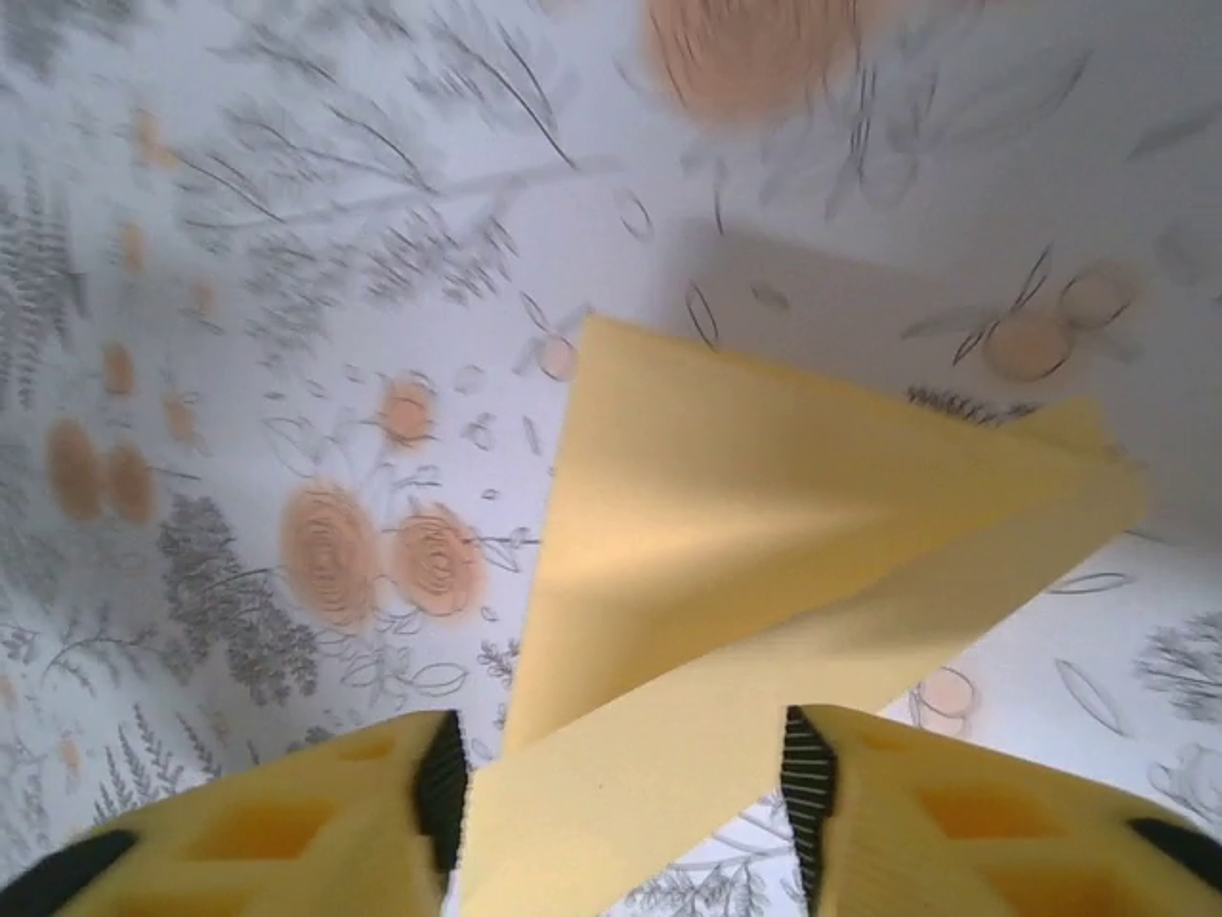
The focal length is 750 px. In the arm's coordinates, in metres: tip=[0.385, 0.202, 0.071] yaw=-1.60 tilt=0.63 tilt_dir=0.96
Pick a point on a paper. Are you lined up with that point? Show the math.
Paper: pixel (774, 535)
Spot straight below the gripper: (754, 636)
Error right in the picture ≈ 0.002 m
Error up in the picture ≈ 0.017 m
Picture right, in the arm's axes = (cos(yaw), sin(yaw)) = (cos(-1.60), sin(-1.60)) = (-0.029, -1.000)
Picture up, in the arm's axes = (-sin(yaw), cos(yaw)) = (1.000, -0.029)
Move = error right × picture right + error up × picture up = 0.002 × (-0.029, -1.000) + 0.017 × (1.000, -0.029) = (0.017, -0.002) m
New position = tip + move = (0.385, 0.202) + (0.017, -0.002) = (0.402, 0.200) m
Length of the move = √(0.017² + (-0.002)²) = 0.017 m
Lined up (within 0.02 m)? 0.017 < 0.02, so yes
